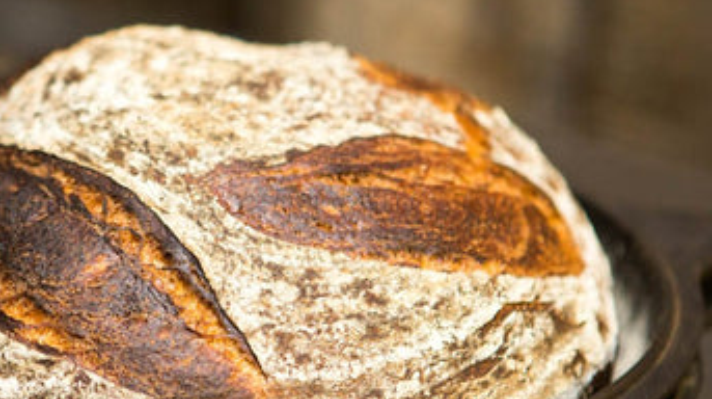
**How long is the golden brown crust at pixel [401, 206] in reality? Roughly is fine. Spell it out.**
Ten centimetres

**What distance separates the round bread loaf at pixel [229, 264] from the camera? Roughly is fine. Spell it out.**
Sixty-seven centimetres

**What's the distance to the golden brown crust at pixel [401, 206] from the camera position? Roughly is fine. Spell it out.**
Sixty-eight centimetres

